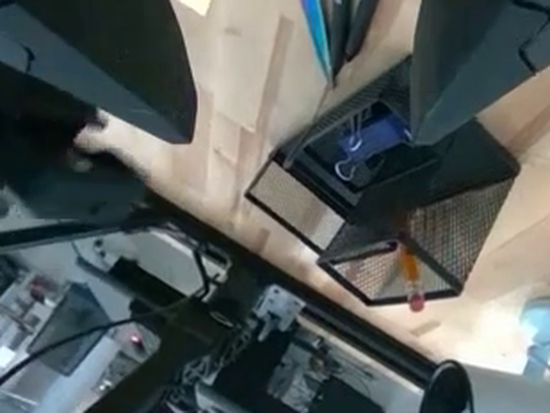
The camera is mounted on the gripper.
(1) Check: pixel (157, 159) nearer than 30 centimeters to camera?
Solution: No
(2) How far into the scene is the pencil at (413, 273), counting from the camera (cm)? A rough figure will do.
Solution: About 34 centimeters from the camera.
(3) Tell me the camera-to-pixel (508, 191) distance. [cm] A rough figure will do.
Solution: 35 centimeters, roughly.
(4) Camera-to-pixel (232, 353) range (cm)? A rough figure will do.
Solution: Roughly 72 centimeters.
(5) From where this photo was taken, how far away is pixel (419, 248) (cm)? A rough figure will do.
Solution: Pixel (419, 248) sits about 32 centimeters away.
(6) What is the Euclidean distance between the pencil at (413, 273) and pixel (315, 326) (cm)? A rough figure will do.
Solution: Just about 48 centimeters.
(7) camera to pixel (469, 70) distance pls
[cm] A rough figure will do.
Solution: Looks like 7 centimeters.
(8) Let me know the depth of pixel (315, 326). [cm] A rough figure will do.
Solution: It's 80 centimeters away.
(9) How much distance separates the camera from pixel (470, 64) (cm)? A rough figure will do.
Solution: Depth: 7 centimeters.
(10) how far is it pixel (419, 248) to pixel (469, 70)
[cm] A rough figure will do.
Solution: Best guess: 26 centimeters.
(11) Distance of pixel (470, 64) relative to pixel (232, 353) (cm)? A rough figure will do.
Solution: Around 68 centimeters.
